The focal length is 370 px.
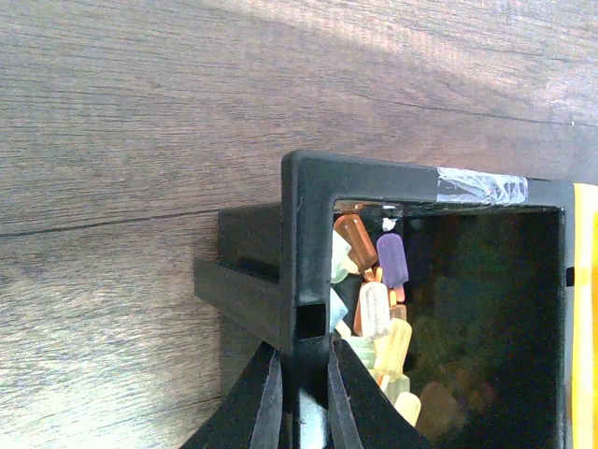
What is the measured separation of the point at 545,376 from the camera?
13.7 cm

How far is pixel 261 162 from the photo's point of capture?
0.509 ft

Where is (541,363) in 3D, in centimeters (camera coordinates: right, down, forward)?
(9.2, 5.2, 13.9)

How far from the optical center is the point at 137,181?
13.0 cm

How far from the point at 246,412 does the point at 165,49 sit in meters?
0.130

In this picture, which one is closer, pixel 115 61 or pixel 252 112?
pixel 115 61

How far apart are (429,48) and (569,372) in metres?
0.175

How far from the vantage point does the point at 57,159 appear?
0.118 metres

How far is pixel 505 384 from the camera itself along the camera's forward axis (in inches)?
5.91

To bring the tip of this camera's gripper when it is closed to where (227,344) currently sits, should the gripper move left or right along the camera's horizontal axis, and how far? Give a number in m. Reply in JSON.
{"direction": "left", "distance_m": 0.031}

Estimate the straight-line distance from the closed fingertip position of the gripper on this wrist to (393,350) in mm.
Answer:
99

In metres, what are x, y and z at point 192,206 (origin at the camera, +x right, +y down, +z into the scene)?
(-0.042, -0.008, 0.141)

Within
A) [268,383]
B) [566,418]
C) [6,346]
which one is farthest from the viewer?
[566,418]

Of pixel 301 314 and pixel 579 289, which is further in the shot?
pixel 579 289

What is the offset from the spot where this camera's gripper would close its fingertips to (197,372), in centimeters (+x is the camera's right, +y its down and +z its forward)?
(-4.2, 2.2, 4.7)

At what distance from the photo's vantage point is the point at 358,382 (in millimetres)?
67

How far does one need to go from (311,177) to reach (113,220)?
85mm

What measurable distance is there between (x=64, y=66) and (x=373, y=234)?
5.39 inches

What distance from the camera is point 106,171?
125 mm

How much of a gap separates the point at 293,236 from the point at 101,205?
84 mm

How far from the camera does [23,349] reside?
114 mm

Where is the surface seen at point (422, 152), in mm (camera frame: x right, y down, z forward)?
(68, -42, 206)

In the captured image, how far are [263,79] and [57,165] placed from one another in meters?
0.085

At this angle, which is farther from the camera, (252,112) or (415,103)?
(415,103)

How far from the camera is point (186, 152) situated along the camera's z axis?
13.9cm

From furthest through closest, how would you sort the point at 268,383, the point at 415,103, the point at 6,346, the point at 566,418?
the point at 415,103 → the point at 566,418 → the point at 6,346 → the point at 268,383

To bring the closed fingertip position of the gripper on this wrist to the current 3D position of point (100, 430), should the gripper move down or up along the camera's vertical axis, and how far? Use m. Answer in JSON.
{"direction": "down", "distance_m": 0.035}
